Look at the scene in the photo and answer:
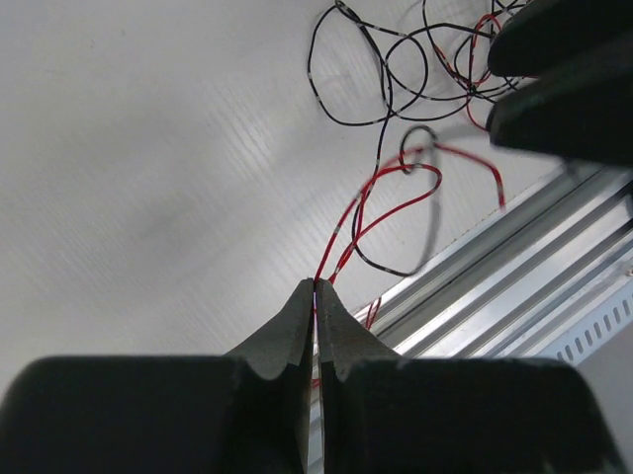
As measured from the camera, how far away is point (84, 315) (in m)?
0.227

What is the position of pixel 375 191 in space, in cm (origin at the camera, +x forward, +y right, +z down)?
(25.0, 4.4, -3.6)

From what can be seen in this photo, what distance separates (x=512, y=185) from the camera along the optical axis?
0.274m

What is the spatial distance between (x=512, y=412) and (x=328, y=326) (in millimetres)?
66

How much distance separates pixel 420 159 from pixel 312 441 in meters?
0.202

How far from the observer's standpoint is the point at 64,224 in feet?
0.698

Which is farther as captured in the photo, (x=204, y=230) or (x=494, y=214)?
(x=494, y=214)

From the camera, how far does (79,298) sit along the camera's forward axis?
0.224 metres

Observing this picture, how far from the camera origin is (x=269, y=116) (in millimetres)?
223

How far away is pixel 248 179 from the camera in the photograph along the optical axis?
229 millimetres

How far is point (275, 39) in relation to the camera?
21.4 cm

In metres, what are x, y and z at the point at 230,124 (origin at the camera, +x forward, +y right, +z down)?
(0.220, -0.043, -0.069)

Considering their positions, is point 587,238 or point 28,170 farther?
point 587,238

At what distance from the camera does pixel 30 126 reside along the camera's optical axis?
0.649ft

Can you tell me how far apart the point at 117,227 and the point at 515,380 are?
0.227 m

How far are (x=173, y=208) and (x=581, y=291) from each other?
32.3cm

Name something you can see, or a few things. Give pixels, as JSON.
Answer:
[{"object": "red wire", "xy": [403, 206]}]

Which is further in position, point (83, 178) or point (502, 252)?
point (502, 252)
